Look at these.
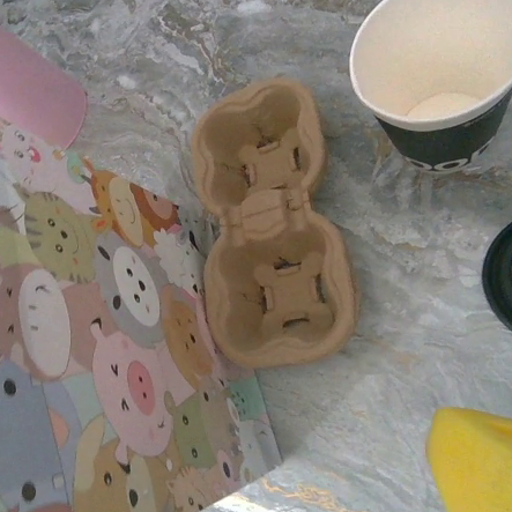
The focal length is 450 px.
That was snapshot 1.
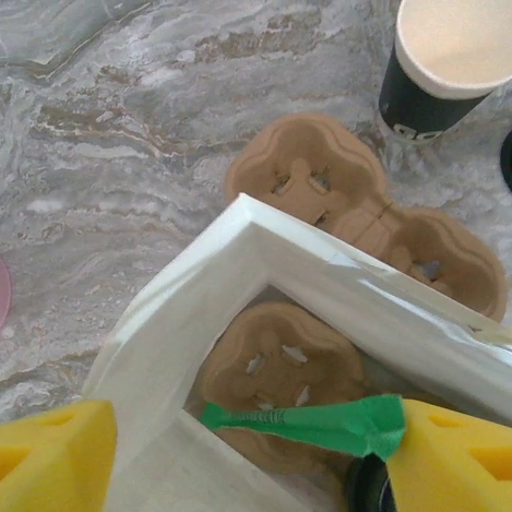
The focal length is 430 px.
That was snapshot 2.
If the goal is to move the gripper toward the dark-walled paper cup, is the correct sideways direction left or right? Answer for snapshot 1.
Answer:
right
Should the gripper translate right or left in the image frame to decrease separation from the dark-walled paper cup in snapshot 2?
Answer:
right
